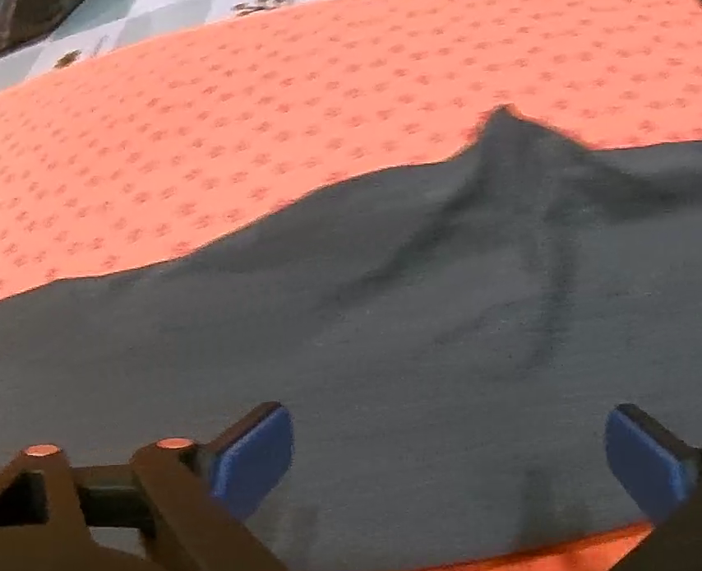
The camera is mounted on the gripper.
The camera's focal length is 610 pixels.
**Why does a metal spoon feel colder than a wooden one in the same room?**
Metal conducts heat away from your hand faster than wood does.

**From this vantage point, how far off is the dark grey garment at pixel x=450, y=308, in centimetres? Format: JSON**
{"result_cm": 25.6}

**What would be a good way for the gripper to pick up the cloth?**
Pinch the raised fold gently.

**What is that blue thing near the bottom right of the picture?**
It's the blue pad on one of the gripper's fingers.

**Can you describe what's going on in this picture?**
A dark grey piece of fabric lies spread over an orange surface with a small repeating pattern, and part of it is pushed up into a peaked fold. Two gripper fingers with blue pads reach in from the bottom of the view. A bit of pale checked material shows in the top left corner.

**Can you tell how far the orange patterned mat at pixel x=269, y=109 is from the camera, in centimetres? Format: JSON**
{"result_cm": 38.9}

**How far away from the viewer does the surface at x=143, y=266 sit, in centimetres? Format: JSON**
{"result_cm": 31.1}

